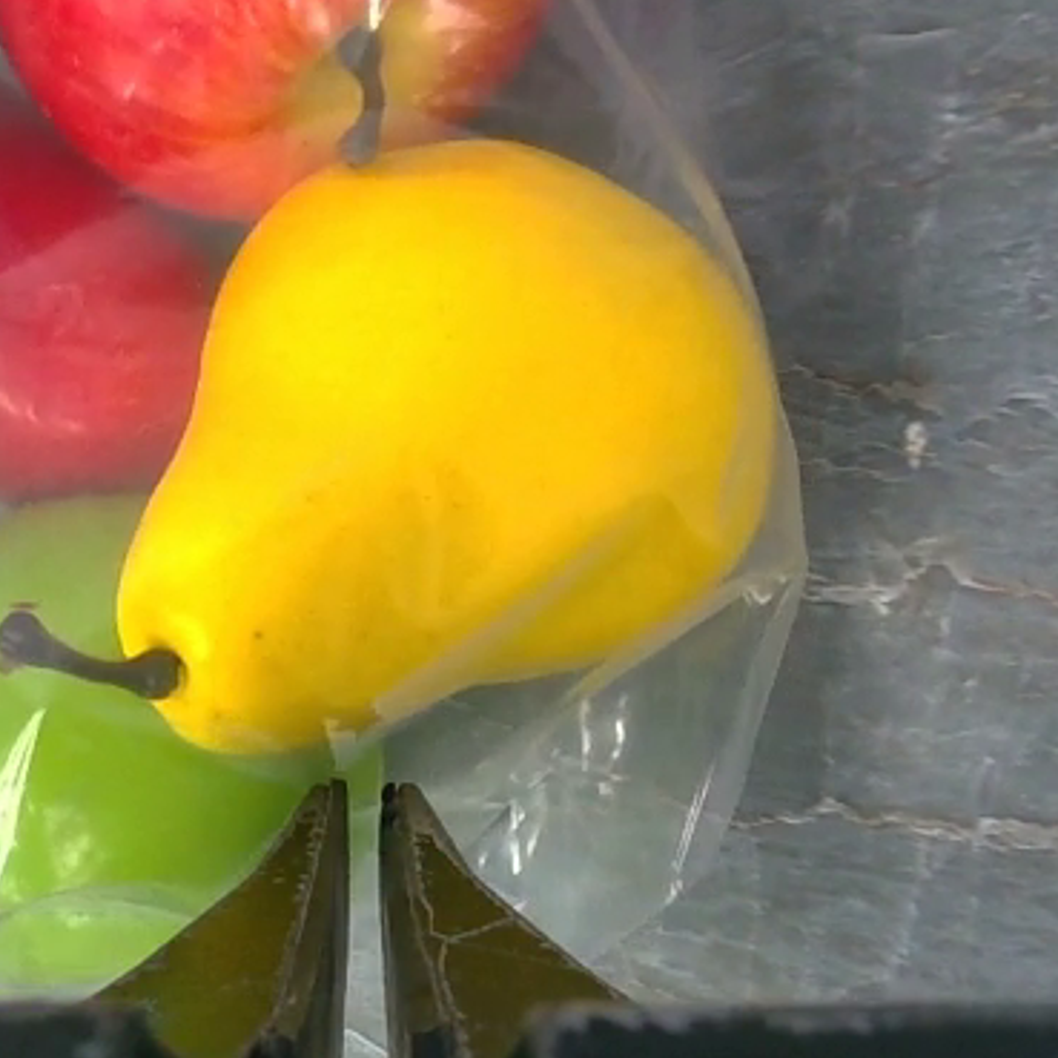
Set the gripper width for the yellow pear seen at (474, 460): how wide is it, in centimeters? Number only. 6.8
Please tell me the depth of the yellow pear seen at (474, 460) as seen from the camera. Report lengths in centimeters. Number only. 12.8
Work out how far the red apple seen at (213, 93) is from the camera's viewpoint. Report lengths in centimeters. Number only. 15.1
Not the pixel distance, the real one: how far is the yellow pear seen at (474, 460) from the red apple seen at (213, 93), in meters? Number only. 0.068
